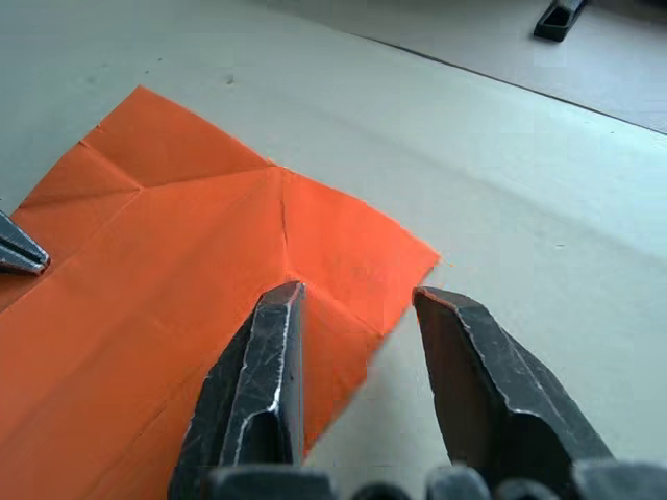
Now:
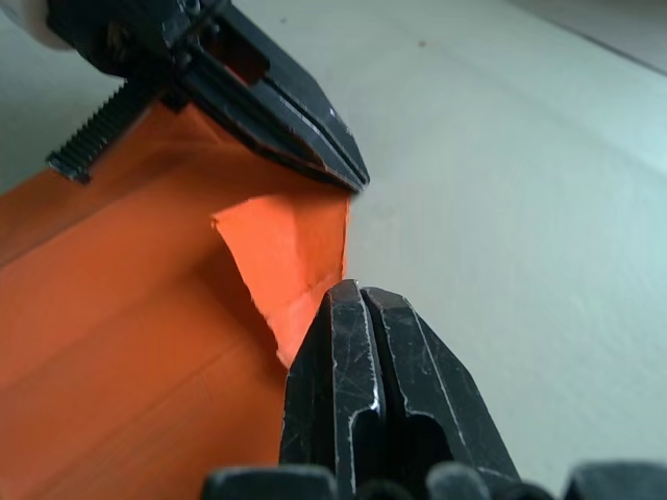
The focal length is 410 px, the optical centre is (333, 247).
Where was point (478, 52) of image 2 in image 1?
[269, 67]
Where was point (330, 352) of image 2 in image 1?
on the gripper
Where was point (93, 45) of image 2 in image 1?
out of view
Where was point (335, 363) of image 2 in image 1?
on the gripper
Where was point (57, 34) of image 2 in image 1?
out of view
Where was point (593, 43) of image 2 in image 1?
[381, 38]
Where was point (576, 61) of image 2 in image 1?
[364, 59]
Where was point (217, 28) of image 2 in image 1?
out of view
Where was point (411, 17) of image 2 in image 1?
[205, 44]
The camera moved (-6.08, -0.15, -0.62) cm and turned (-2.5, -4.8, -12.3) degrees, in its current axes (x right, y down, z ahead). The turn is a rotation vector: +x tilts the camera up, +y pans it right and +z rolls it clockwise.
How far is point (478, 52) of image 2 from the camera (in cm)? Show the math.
Same point in image 1: (269, 67)
Lens distortion: small
Without the rotation = (269, 67) rotated by (2.5, 4.8, 12.3) degrees = (345, 40)
Parallax in x = 345 - 478 = -133 px
Pixels from centre = 345 - 333 = 12 px
Depth = (focal length * move right - pixels from centre * move ahead) / parallax = (410 * (-6.08) - 12 * (-0.62)) / (-133) = (-2492.8 - (-7.44)) / (-133) = -2485.36 / (-133) = 18.7 cm
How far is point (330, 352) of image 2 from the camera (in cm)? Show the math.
Same point in image 1: it moves with the camera, so can't triangulate
Estimated depth ≈ 6.7 cm
